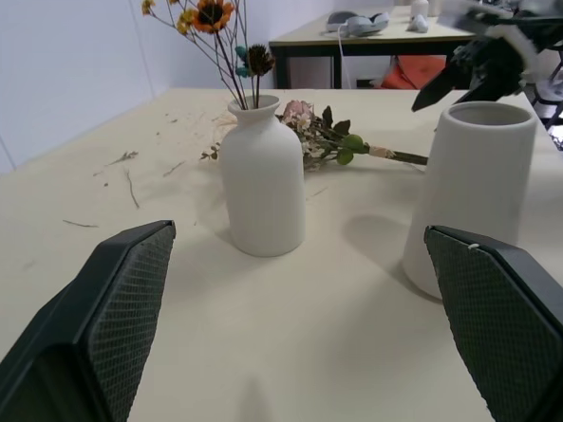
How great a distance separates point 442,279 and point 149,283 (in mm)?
72

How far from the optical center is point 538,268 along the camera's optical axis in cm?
7.1

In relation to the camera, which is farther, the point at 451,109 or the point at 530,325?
the point at 451,109

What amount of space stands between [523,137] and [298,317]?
0.20 meters

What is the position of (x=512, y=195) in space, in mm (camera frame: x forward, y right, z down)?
(245, 150, -10)

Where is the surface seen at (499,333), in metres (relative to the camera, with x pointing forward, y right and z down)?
(0.071, 0.041, 0.023)

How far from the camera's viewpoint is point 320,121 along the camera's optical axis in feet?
1.66

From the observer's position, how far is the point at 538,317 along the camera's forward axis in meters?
0.06

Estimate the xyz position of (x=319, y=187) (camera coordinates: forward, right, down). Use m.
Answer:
(0.490, 0.049, -0.031)

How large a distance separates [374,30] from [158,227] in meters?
1.25

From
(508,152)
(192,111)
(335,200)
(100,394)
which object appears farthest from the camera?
(192,111)

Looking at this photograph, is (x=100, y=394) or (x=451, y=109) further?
(x=451, y=109)

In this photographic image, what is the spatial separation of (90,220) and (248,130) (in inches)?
10.48

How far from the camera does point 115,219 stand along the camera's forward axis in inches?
17.95

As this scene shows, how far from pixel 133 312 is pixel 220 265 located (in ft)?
0.98

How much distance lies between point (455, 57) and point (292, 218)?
0.26m

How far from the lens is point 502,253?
75 mm

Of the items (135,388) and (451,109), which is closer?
(135,388)

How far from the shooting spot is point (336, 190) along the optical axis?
1.574ft

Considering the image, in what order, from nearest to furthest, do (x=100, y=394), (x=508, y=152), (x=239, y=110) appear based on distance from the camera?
(x=100, y=394) < (x=508, y=152) < (x=239, y=110)

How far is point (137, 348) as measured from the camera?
0.07m

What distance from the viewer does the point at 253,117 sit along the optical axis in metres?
0.31

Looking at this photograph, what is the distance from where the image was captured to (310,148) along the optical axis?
1.604 ft
